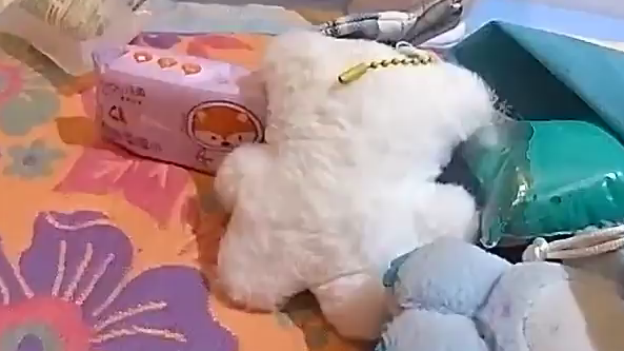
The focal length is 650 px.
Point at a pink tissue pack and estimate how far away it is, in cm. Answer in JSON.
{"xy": [163, 104], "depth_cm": 22.9}
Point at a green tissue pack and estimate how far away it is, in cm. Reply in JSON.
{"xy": [549, 180], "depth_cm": 16.8}
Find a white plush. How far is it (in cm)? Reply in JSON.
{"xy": [339, 190], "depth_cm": 18.1}
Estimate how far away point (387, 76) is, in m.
0.19
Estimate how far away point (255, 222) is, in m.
0.19
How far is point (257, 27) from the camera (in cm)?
36.0
